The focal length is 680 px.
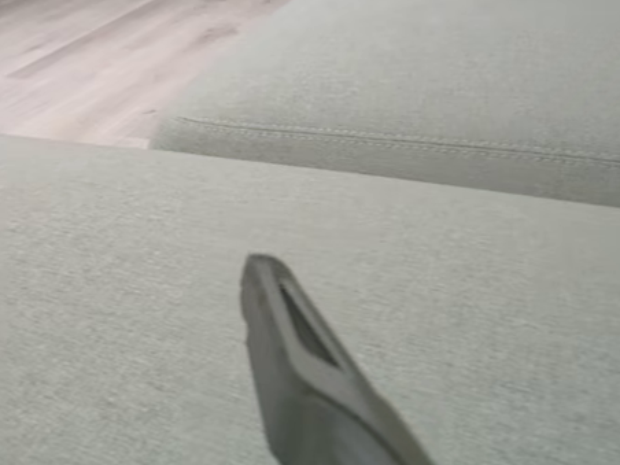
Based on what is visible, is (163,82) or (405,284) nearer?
(405,284)

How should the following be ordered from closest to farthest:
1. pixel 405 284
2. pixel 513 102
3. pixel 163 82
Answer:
pixel 405 284 < pixel 513 102 < pixel 163 82

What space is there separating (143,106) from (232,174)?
1.217 m

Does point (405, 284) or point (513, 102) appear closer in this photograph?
point (405, 284)

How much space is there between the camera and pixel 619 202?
1.722ft

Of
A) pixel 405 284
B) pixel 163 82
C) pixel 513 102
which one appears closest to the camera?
pixel 405 284

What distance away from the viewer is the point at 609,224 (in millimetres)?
368

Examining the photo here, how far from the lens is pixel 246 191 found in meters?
0.393

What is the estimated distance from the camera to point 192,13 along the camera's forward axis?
236.0 centimetres

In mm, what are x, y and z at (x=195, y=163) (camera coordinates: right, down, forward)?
(-74, -45, 446)

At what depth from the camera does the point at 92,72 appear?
1.805 meters

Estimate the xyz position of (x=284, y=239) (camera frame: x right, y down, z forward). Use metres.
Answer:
(-0.012, 0.003, 0.335)

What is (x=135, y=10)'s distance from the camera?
8.044 feet

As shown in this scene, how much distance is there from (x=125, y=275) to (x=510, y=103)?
367mm

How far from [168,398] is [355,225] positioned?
14.9cm

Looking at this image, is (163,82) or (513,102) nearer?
(513,102)

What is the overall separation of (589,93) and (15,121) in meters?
1.289

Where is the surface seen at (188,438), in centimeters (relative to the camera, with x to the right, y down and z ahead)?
(-3.9, 6.8, 22.1)

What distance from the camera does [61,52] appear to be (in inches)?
78.61

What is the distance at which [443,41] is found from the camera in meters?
0.652

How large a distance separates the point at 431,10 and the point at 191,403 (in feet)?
1.919

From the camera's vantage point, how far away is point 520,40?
25.32 inches

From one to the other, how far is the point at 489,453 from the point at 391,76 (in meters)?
0.430
